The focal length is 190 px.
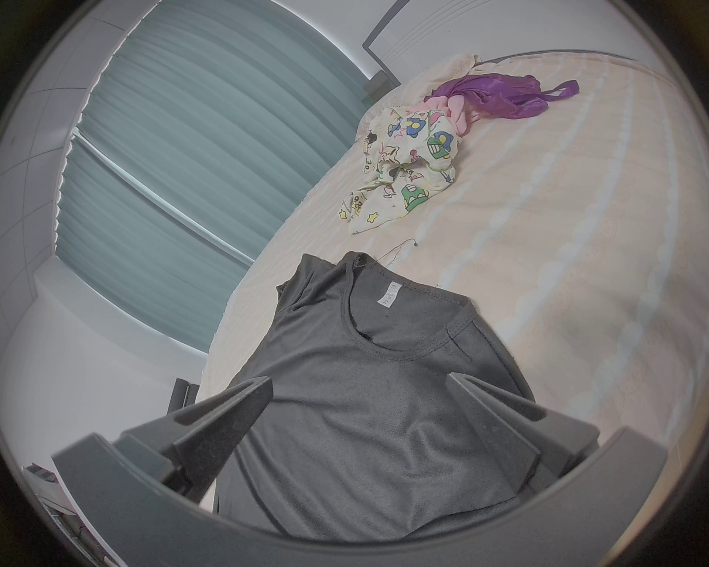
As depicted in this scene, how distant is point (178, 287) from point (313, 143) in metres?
1.846

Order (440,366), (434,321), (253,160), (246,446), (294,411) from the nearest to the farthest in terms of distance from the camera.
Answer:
(440,366), (434,321), (294,411), (246,446), (253,160)

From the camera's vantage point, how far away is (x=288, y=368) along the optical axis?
281mm

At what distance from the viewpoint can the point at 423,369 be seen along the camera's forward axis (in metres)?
0.146

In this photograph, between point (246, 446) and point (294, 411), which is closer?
point (294, 411)

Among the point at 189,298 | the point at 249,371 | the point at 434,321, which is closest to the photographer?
the point at 434,321

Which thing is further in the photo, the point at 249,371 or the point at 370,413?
the point at 249,371

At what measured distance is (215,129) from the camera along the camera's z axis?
945mm

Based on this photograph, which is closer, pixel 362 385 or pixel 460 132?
pixel 362 385

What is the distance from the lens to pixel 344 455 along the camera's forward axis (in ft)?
0.472

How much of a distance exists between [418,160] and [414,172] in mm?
29

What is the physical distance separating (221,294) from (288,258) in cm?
158.4

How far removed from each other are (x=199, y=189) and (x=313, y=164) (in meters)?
0.939

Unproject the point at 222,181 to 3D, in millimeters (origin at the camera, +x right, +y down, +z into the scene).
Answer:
(-1024, -792, 1187)

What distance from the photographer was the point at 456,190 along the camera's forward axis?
8.90 inches

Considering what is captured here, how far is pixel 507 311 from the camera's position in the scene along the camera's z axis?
0.124 m

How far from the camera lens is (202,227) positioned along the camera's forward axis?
1.315m

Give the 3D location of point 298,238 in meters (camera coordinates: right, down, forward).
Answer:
(-0.199, -0.164, 0.664)

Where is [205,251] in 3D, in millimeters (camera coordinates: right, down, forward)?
(-1337, -290, 1438)

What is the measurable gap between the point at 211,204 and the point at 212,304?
1050mm

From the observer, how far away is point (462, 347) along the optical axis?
0.135 m

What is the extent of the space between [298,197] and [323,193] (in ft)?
2.629

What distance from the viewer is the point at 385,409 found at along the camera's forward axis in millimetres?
149
